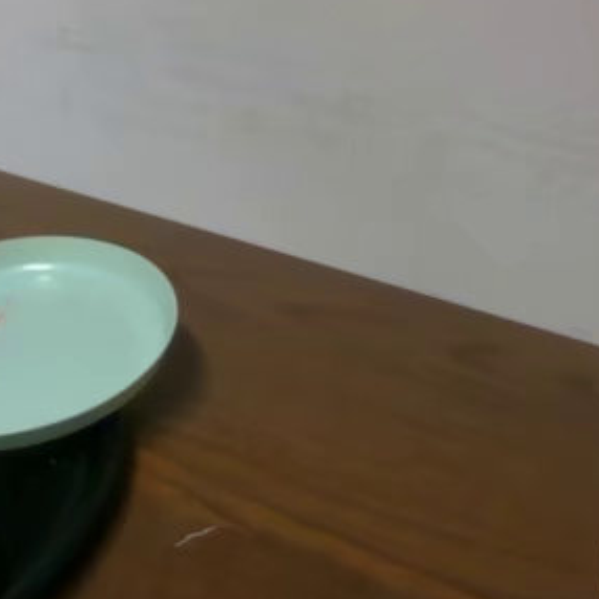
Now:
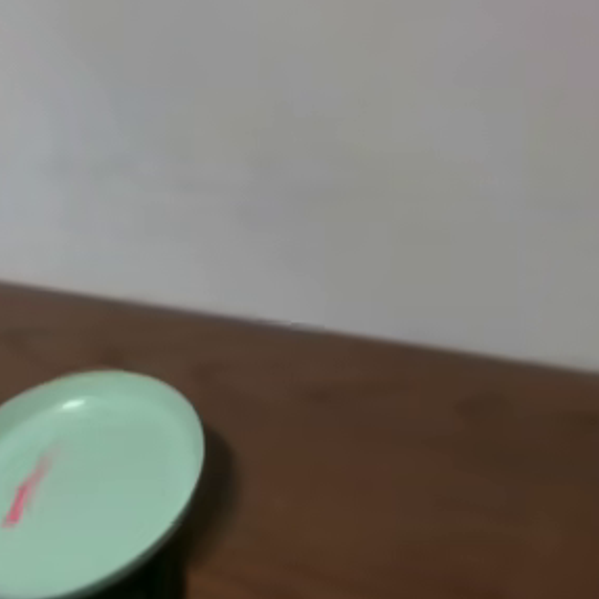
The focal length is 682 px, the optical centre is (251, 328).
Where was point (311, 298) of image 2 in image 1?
[302, 223]
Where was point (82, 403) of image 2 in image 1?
[46, 268]
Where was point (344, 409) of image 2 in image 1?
[324, 331]
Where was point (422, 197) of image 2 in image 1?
[438, 127]
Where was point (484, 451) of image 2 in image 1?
[467, 391]
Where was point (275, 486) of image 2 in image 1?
[243, 387]
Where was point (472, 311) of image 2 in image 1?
[468, 259]
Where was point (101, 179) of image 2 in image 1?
[100, 60]
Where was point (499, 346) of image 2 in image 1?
[490, 302]
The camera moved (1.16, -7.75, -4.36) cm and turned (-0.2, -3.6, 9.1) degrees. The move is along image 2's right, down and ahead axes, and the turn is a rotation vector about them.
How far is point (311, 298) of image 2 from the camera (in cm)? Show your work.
Same point in image 1: (302, 223)
Lens distortion: small
Without the rotation = (302, 223) rotated by (0.2, 3.6, -9.1) degrees = (328, 210)
Shift in y = 210 - 298 = -88 px
Pixels from centre = 210 - 328 = -118 px
Depth = (focal length * move down - pixels from centre * move ahead) / shift = (682 * (-7.75) - (-118) * (-4.36)) / (-88) = (-5285.5 - 514.48) / (-88) = -5799.98 / (-88) = 65.9 cm
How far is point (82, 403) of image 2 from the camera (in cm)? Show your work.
Same point in image 1: (46, 268)
Lens distortion: small
Without the rotation = (46, 268) rotated by (0.2, 3.6, -9.1) degrees = (85, 296)
Shift in y = 296 - 403 = -107 px
Pixels from centre = 296 - 328 = -32 px
Depth = (focal length * move down - pixels from centre * move ahead) / shift = (682 * (-7.75) - (-32) * (-4.36)) / (-107) = (-5285.5 - 139.52) / (-107) = -5425.02 / (-107) = 50.7 cm
